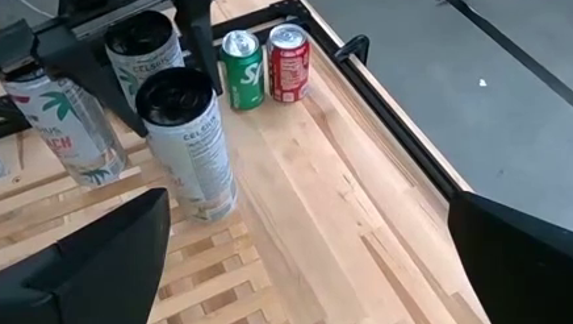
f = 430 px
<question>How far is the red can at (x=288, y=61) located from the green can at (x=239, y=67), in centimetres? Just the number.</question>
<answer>7.3</answer>
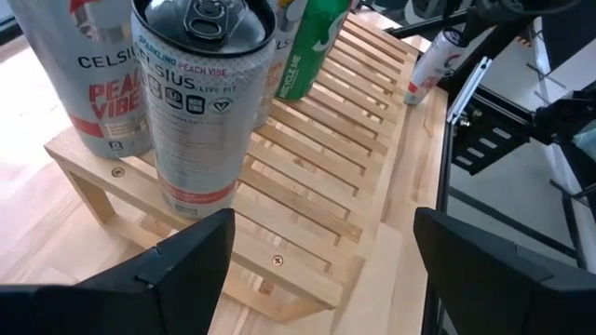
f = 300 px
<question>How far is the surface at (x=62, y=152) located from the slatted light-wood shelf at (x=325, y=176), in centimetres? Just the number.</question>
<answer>21.6</answer>
